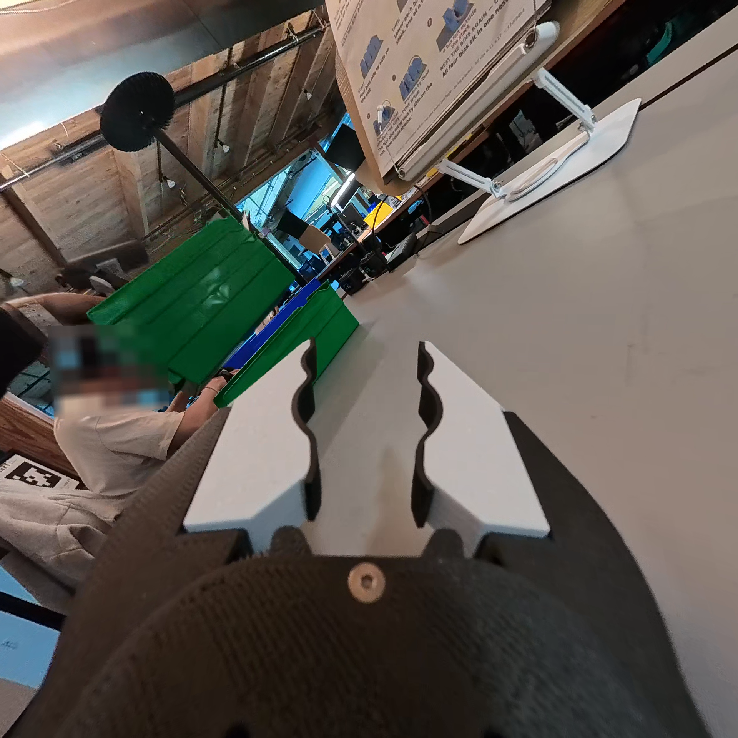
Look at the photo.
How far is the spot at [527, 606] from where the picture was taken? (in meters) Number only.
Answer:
0.047
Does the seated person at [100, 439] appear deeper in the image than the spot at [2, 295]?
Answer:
No
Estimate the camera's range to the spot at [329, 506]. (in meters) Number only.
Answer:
0.252
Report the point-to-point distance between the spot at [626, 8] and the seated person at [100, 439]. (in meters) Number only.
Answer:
2.430
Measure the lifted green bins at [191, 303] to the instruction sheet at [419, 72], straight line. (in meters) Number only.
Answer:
0.411
